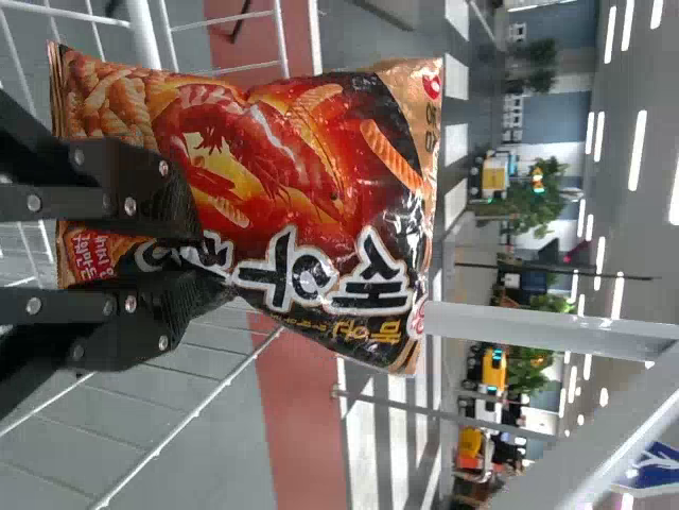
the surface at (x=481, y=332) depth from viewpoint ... 236 mm
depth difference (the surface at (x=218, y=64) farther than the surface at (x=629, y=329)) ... 1465 mm
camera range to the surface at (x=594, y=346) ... 211 mm
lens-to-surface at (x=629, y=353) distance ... 204 mm
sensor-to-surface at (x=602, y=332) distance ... 208 mm
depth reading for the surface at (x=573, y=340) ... 215 mm
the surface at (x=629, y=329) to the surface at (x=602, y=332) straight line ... 12 mm
